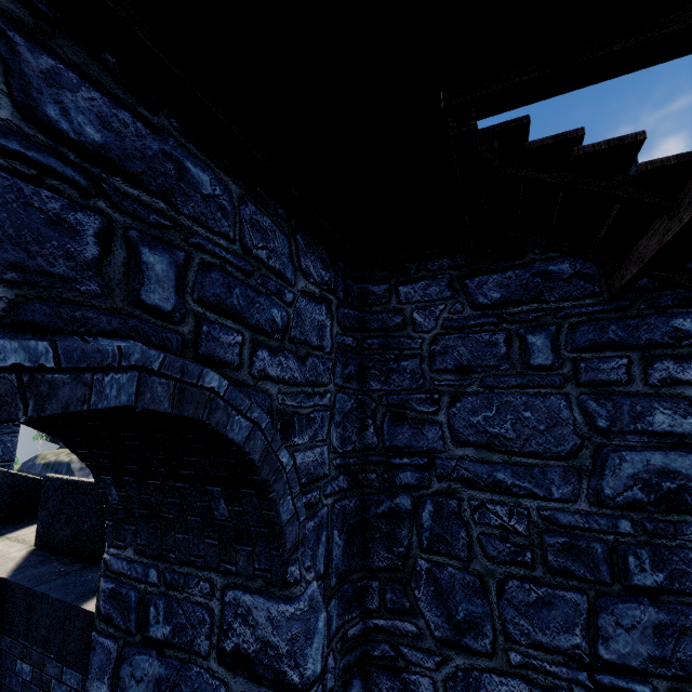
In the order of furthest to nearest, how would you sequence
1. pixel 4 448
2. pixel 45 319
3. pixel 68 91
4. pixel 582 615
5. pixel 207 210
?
pixel 4 448 → pixel 582 615 → pixel 207 210 → pixel 68 91 → pixel 45 319

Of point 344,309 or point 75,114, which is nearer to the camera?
point 75,114

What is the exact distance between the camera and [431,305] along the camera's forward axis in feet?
13.4

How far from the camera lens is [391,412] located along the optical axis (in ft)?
13.4

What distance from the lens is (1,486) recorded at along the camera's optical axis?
19.5ft

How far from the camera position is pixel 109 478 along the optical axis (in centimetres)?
325

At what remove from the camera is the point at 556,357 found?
349 centimetres

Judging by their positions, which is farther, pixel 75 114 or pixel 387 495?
pixel 387 495

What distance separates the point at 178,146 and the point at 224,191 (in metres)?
0.39

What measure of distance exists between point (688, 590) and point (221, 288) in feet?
14.4

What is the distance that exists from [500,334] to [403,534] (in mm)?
2437

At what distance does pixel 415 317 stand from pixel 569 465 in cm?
215

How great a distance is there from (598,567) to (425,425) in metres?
1.92

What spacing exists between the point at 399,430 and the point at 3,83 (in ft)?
12.7

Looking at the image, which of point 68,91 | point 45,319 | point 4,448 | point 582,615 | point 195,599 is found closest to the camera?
point 45,319

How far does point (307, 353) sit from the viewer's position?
3279 millimetres

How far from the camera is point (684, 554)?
2.89 meters

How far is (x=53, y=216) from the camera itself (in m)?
1.44

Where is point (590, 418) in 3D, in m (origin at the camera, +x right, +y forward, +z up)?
(2.33, 3.29, -0.70)

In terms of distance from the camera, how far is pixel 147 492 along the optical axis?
3.09 metres

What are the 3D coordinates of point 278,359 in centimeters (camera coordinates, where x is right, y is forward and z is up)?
(-55, 284, -11)

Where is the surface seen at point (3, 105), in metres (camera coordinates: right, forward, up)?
(-1.30, 1.32, 0.92)

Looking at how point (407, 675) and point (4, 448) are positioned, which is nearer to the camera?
point (407, 675)
